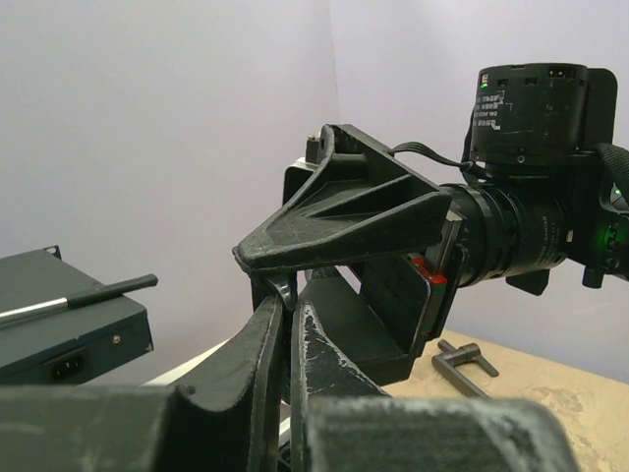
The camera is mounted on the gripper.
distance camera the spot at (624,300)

67.3 cm

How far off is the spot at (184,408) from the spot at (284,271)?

10.9 cm

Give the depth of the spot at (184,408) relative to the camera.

3.8 cm

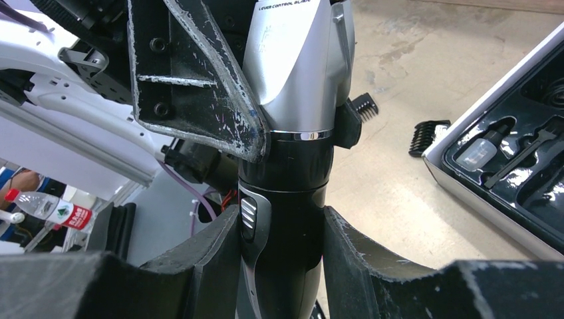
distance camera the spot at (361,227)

35.9 cm

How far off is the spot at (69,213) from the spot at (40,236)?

70.8 cm

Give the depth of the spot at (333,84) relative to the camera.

10.9 cm

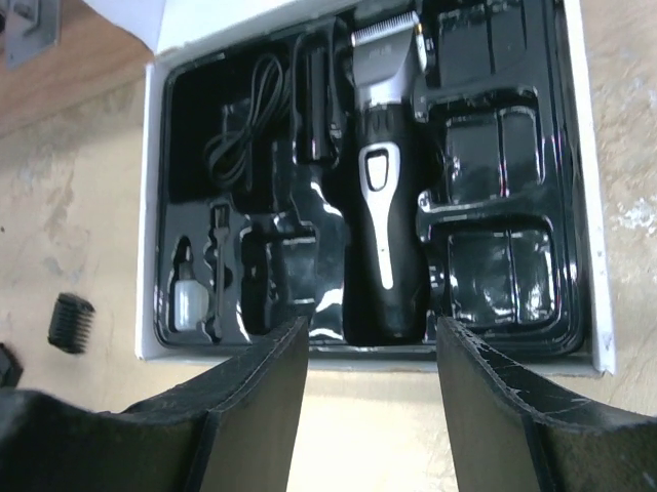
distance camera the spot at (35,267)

49.1 cm

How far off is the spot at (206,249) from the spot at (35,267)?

30.3 cm

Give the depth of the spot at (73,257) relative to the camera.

45.7 cm

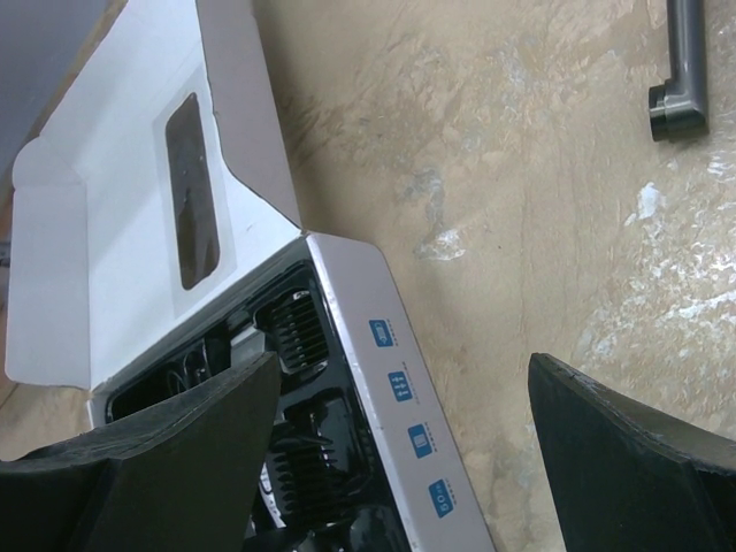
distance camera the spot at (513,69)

26.4 cm

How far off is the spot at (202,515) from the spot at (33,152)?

49.1 cm

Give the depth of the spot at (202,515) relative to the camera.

9.6 cm

